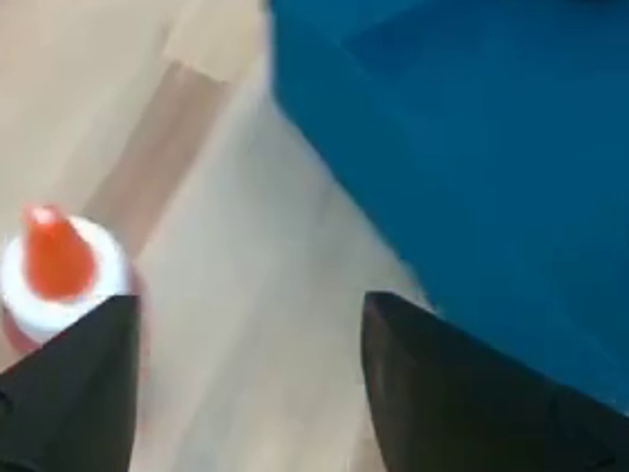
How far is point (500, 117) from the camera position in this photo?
1.023ft

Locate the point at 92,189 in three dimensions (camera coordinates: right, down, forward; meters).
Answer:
(-0.084, -0.018, 0.265)

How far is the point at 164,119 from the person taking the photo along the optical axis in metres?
0.284

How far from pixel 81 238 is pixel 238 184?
140mm

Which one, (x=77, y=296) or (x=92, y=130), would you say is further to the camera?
(x=92, y=130)

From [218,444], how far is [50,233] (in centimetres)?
12.5

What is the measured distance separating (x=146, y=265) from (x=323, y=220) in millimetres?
68

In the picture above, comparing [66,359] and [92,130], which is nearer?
[66,359]

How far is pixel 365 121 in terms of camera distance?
23.7cm

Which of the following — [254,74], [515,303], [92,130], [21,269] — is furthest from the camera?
[254,74]

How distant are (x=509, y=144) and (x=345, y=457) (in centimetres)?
14.4

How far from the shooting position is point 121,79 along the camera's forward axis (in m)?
0.289

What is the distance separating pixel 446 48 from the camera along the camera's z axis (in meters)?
0.324

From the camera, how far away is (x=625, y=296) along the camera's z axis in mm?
283

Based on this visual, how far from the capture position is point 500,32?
0.333 metres

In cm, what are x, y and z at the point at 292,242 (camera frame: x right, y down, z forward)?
(-0.9, 0.2, 27.0)

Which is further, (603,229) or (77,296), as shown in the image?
(603,229)

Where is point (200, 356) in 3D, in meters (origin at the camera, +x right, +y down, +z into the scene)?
(-0.039, 0.041, 0.245)

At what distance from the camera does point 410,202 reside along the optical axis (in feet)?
0.785

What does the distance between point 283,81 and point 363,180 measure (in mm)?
50

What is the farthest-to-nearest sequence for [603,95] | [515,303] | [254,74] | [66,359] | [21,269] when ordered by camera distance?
[603,95], [254,74], [515,303], [21,269], [66,359]

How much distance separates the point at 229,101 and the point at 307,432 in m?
0.133

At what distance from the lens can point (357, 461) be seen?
0.240 meters
